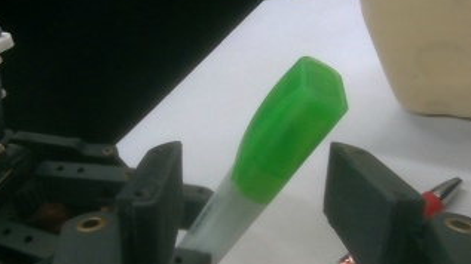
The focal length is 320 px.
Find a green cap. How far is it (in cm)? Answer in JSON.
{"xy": [300, 110], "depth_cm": 7.7}
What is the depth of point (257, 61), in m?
0.410
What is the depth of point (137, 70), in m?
1.233
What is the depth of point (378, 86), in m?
0.251
